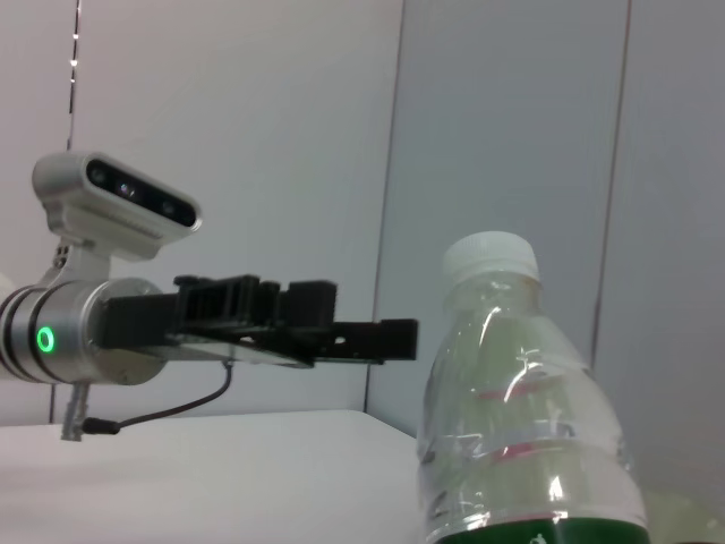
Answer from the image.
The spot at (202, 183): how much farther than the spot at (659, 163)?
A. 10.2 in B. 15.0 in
A.

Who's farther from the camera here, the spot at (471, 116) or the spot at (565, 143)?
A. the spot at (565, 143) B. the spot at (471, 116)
B.

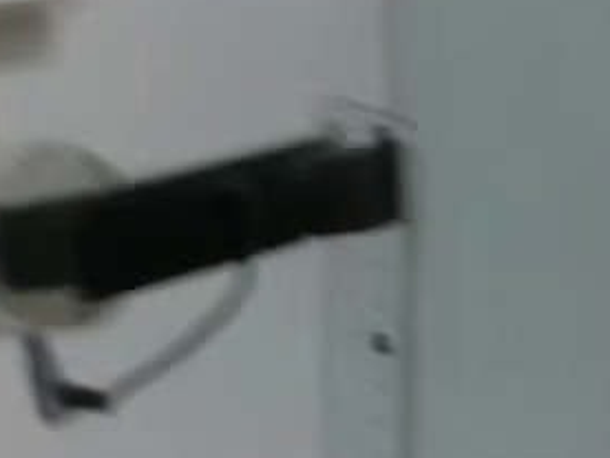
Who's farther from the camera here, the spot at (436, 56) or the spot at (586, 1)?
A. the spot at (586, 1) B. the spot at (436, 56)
B.

